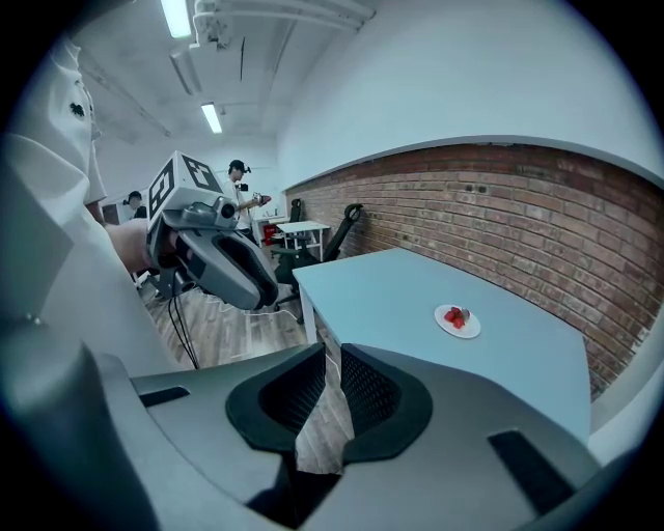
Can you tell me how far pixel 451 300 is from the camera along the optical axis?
506 millimetres

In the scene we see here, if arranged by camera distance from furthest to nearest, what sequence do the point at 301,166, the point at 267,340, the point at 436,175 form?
the point at 301,166 > the point at 267,340 > the point at 436,175

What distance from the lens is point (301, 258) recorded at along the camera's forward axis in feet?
5.58

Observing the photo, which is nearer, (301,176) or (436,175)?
(436,175)

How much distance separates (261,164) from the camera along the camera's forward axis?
11.520 ft

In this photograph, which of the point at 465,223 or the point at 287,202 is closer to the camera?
the point at 465,223

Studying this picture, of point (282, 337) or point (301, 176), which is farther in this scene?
point (301, 176)

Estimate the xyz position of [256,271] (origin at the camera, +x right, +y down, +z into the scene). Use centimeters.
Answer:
(-8.4, 0.6, 16.2)

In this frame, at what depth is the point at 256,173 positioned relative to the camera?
3.53 m

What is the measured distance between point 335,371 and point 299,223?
6.896ft

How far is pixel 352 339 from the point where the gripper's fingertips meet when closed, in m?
0.32

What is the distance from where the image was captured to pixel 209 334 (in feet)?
4.01

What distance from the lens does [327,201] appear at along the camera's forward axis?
202.8 centimetres

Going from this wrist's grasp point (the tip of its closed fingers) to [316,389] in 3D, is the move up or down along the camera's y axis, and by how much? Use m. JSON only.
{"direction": "down", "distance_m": 0.033}

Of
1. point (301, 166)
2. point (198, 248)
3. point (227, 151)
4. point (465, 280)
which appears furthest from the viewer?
point (227, 151)

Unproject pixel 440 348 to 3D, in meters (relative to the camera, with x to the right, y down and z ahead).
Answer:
(0.274, 0.215, 0.330)

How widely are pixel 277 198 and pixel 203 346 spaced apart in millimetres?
3928

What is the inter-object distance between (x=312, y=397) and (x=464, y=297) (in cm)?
68.8

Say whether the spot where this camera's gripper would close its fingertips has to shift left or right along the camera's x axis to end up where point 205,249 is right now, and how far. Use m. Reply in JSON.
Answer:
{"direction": "left", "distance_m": 0.104}

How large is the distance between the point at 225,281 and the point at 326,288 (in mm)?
521

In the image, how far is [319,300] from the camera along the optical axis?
0.56 metres

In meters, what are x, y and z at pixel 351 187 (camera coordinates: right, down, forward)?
(0.178, -0.803, 1.499)

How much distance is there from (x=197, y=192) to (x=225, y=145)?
4805 mm

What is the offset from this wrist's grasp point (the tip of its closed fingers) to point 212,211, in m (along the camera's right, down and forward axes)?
(-0.122, -0.111, 0.031)

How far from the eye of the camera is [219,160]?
2970 millimetres

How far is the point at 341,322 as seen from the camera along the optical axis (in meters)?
0.45

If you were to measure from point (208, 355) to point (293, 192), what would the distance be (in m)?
3.48
